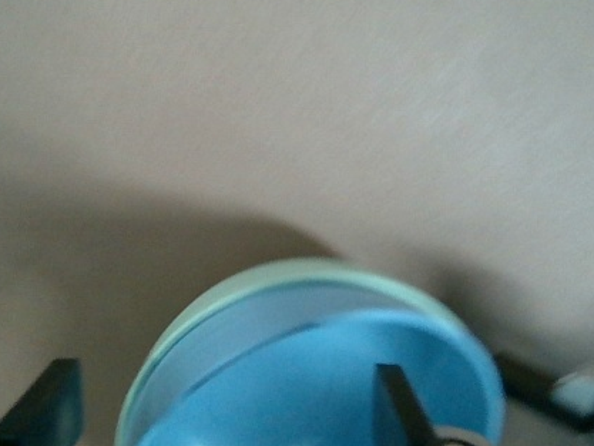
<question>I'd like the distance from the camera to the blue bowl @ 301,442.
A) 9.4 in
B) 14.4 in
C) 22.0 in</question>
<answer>A)</answer>
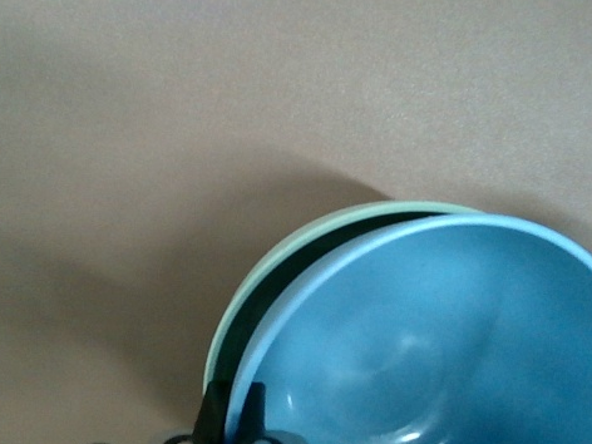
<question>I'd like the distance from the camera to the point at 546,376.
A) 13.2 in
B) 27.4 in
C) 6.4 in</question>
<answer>C)</answer>
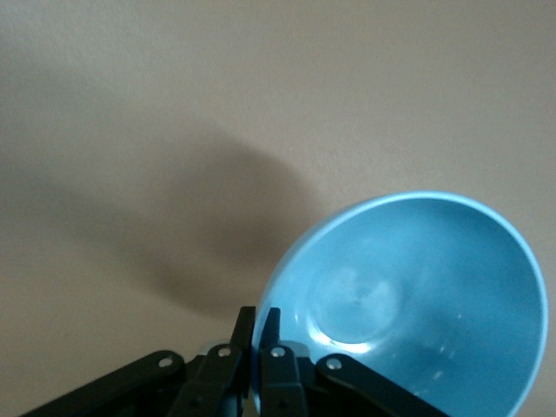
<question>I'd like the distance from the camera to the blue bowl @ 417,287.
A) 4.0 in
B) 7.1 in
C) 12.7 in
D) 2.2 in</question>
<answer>B)</answer>
